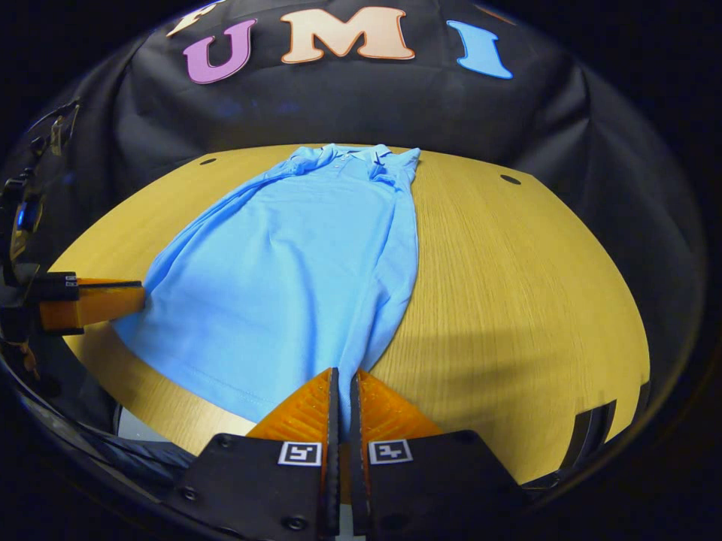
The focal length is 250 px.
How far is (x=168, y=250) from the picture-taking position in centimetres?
20.9

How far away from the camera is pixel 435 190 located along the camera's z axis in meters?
0.360

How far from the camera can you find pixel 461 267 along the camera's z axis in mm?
222

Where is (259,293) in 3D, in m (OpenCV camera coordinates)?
(-0.085, 0.022, 0.190)

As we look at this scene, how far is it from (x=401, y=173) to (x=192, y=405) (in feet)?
1.470

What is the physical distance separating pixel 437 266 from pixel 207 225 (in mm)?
274

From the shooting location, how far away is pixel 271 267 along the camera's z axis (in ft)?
0.699

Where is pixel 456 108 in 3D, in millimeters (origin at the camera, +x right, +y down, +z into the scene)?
(277, -511, 481)

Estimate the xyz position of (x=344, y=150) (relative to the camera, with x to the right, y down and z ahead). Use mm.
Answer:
(-35, -328, 512)

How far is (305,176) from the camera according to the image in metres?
0.388

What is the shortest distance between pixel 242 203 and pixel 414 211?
0.795 feet

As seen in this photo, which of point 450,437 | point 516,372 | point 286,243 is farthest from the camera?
point 286,243

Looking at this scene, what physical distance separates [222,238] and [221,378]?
7.29 inches

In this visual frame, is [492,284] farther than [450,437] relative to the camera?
Yes

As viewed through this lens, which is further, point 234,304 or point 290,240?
point 290,240

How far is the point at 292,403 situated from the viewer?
9.6 cm

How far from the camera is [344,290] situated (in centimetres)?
19.9

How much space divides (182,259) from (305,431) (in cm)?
23.4

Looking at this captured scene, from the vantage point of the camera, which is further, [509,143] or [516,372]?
[509,143]

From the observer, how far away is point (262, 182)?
1.156 ft

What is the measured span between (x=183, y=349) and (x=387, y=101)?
2.377ft

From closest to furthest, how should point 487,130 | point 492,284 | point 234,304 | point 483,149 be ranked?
1. point 234,304
2. point 492,284
3. point 487,130
4. point 483,149

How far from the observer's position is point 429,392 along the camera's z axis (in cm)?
13.2
